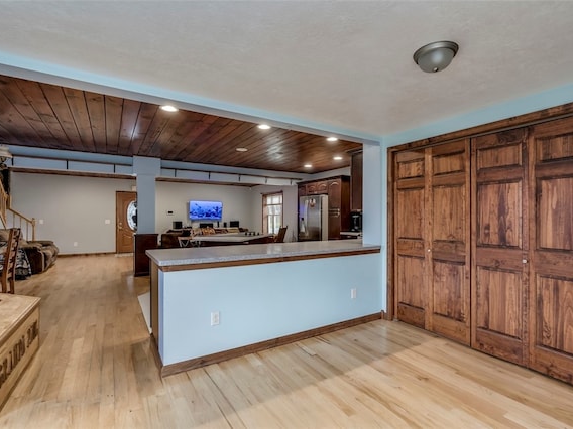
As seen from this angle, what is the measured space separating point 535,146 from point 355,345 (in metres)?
2.32

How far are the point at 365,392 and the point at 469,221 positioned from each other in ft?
5.94

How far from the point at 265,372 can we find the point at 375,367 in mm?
908

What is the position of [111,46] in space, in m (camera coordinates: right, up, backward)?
(-1.00, 0.97, -1.81)

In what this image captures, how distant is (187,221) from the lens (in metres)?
10.6

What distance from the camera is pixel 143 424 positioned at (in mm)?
1880

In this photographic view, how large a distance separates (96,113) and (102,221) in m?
7.16

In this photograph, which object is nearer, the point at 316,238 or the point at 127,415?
the point at 127,415

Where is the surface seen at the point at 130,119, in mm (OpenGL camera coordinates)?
(-1765, 1086, -3564)

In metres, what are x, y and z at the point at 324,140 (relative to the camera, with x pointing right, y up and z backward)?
(0.55, 1.07, -4.37)

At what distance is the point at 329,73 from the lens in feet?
6.80

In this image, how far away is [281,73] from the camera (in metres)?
2.09

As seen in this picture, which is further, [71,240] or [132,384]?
[71,240]

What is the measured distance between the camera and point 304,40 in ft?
5.54

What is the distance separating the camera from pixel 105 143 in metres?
4.90

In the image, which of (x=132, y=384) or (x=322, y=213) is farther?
(x=322, y=213)

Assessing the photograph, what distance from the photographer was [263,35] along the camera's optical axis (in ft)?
5.42

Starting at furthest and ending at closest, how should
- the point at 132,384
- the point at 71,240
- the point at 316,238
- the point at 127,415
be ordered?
1. the point at 71,240
2. the point at 316,238
3. the point at 132,384
4. the point at 127,415

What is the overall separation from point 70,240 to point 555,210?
10.8 meters

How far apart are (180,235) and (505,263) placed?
22.8ft

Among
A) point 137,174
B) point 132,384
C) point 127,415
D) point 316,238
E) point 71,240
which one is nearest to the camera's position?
point 127,415

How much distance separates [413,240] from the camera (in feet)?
11.0

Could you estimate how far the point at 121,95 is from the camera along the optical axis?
235 cm
